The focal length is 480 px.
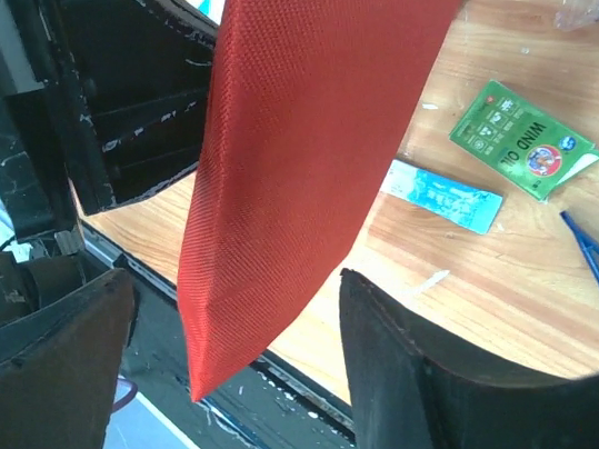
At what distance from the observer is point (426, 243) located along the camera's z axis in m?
0.300

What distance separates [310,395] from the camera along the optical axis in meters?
0.371

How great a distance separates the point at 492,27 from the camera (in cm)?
26.1

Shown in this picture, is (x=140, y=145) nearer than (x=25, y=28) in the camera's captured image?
No

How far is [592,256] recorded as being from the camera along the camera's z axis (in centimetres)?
25.0

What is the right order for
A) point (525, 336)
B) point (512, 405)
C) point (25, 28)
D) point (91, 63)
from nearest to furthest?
point (512, 405), point (25, 28), point (91, 63), point (525, 336)

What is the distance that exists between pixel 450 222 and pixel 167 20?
0.709ft

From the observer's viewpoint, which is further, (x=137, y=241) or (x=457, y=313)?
(x=137, y=241)

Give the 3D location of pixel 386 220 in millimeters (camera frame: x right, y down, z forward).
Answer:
(54, -3, 311)

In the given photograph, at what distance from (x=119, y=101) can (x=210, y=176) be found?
1.29 inches

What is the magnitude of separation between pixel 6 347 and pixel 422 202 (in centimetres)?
24.8

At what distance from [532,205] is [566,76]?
66mm

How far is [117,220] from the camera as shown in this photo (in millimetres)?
467

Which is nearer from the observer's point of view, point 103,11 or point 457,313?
point 103,11

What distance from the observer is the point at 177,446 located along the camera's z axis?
1.543 feet

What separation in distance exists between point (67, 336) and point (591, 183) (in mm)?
250

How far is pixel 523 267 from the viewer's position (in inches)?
10.74

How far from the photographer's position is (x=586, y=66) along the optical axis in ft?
0.796

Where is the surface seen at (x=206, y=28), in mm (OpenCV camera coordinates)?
(-27, -56, 133)

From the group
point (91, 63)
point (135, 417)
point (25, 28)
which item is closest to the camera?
point (25, 28)

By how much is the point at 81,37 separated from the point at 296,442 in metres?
0.359

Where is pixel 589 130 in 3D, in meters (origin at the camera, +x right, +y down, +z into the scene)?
(0.140, -0.046, 0.246)

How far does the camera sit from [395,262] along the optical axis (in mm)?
313
